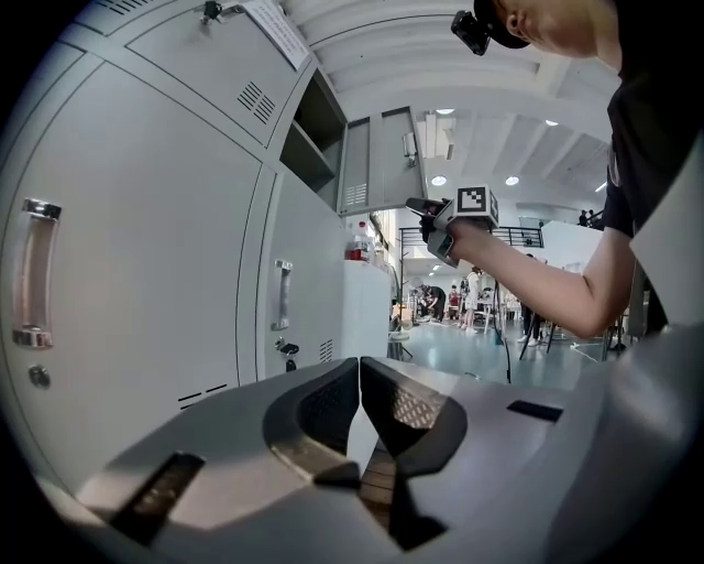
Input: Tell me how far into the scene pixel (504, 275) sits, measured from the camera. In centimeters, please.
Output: 22.5 centimetres.
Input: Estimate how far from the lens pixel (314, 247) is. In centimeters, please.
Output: 35.2 centimetres.
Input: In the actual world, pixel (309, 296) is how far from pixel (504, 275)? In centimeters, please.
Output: 36.6 centimetres.
